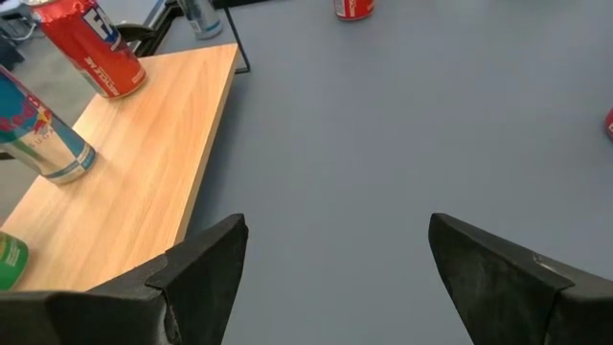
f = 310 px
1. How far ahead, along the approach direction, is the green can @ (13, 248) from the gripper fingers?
around 121 mm
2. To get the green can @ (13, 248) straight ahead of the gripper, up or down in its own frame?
down
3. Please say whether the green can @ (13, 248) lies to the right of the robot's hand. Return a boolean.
false
